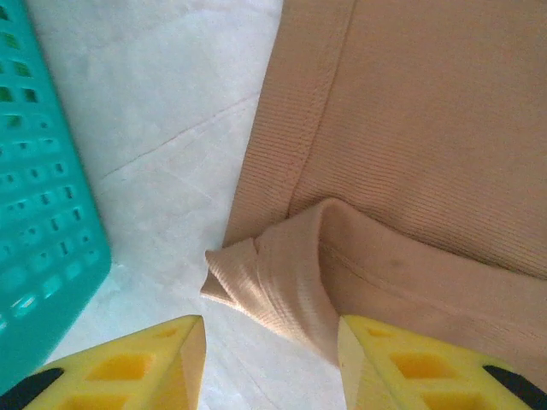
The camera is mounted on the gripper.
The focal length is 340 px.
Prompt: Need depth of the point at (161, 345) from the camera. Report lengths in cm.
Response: 7.2 centimeters.

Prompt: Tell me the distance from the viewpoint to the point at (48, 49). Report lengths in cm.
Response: 15.3 centimeters.

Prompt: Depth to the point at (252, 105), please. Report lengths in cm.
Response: 13.4 centimeters.

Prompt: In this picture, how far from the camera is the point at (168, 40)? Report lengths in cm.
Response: 13.6 centimeters.

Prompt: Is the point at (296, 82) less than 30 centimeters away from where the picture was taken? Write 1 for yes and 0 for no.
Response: 1

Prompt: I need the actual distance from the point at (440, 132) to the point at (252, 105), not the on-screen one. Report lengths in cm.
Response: 7.1 centimeters.

